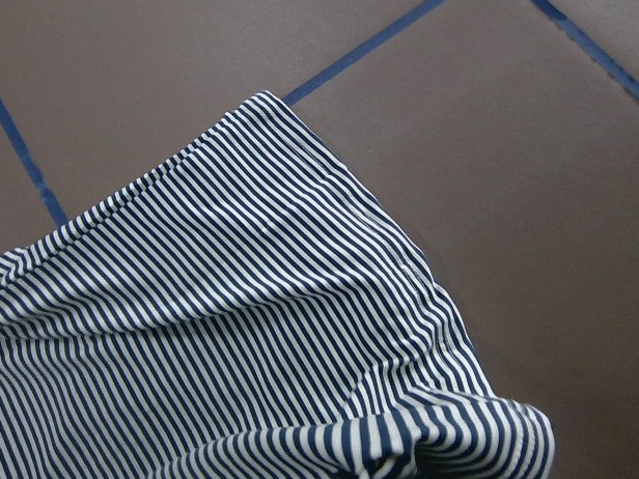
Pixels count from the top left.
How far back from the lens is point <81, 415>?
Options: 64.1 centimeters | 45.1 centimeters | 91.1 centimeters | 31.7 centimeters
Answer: 31.7 centimeters
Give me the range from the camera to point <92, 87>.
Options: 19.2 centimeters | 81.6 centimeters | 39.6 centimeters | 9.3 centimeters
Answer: 39.6 centimeters
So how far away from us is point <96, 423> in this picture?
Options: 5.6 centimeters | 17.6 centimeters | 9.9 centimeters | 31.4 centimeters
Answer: 31.4 centimeters
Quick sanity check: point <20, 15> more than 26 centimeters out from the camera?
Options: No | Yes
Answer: Yes
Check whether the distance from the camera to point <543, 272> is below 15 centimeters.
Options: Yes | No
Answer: No
